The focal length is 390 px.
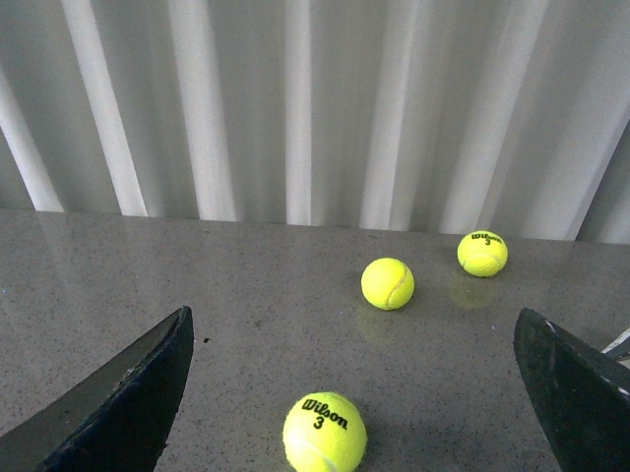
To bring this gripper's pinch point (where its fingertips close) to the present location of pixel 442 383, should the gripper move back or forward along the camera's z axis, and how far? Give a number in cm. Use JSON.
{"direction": "forward", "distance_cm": 30.9}

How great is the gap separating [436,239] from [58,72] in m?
0.658

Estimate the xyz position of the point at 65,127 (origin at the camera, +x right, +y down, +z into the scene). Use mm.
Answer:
(-417, -192, 652)

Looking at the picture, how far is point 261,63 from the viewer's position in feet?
1.845

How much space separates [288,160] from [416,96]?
0.708ft

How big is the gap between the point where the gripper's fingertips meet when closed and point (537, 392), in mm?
46

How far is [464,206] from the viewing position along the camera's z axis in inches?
25.95

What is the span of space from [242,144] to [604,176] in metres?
0.588

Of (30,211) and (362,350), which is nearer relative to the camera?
(362,350)

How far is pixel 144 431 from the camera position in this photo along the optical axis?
0.252 ft

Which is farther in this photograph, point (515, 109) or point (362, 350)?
point (515, 109)

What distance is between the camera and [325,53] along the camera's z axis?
0.540 meters

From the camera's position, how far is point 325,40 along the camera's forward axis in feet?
1.742

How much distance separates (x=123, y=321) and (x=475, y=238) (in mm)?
487

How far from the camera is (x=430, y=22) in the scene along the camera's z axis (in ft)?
1.668

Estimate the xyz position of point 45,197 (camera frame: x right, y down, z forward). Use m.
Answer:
(-0.488, -0.081, 0.708)

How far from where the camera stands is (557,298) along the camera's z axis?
0.542 metres

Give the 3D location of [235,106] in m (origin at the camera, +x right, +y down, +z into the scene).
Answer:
(-0.119, -0.205, 0.595)

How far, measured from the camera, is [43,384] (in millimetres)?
392

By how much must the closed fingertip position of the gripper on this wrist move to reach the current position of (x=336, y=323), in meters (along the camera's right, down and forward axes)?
(0.018, 0.078, 0.382)

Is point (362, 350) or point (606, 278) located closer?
point (362, 350)

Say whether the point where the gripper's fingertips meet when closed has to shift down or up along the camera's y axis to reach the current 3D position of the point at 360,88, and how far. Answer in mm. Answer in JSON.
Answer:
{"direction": "up", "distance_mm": 246}

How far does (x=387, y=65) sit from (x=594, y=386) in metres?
0.549

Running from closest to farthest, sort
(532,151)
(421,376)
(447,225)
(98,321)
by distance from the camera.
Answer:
(421,376) → (98,321) → (532,151) → (447,225)

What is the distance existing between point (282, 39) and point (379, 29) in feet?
0.437

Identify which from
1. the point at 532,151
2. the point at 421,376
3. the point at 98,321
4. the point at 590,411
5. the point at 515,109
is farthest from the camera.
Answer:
the point at 532,151

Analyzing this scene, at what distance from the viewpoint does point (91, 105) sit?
608mm
